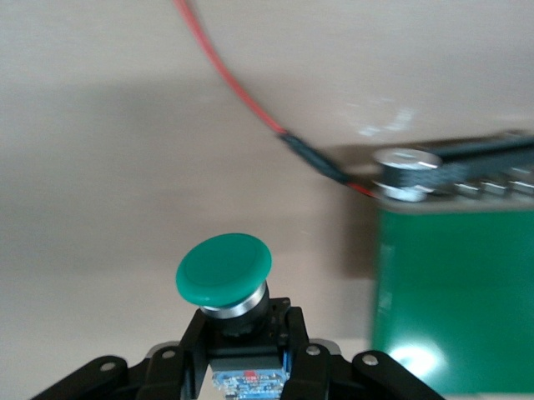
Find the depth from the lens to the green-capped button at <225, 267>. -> 12.5 cm.
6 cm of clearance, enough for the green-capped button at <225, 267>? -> Yes.
